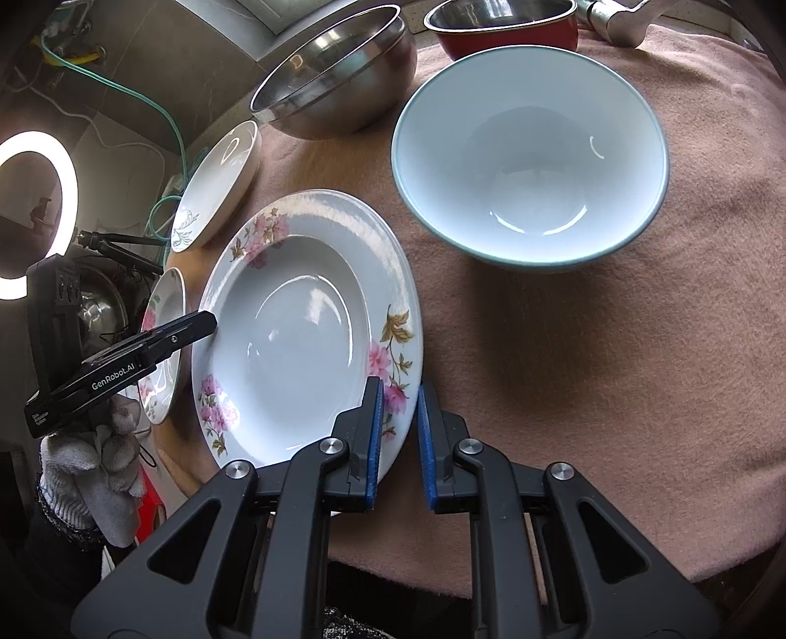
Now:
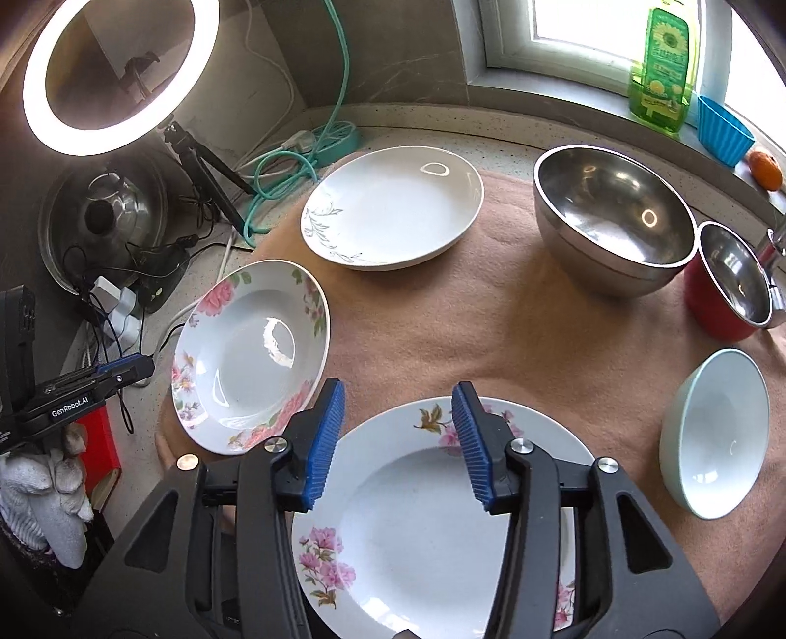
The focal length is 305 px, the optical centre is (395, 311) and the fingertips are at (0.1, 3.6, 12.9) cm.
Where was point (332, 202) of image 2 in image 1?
[190, 213]
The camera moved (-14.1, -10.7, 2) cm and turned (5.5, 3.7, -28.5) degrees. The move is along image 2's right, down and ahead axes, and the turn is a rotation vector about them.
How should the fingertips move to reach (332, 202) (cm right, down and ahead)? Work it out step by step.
In image 1: (190, 213)
Lens distortion: too large to triangulate
Estimated depth ≈ 31.8 cm
Right of the camera ≈ -7.0 cm
Down from the camera ≈ -12.2 cm
Offset = (right, down, depth) − fingertips = (-7.0, -12.2, 31.8) − (0.1, 3.6, 12.9) = (-7.1, -15.8, 18.9) cm
If I closed now, would that point be between the fingertips? no
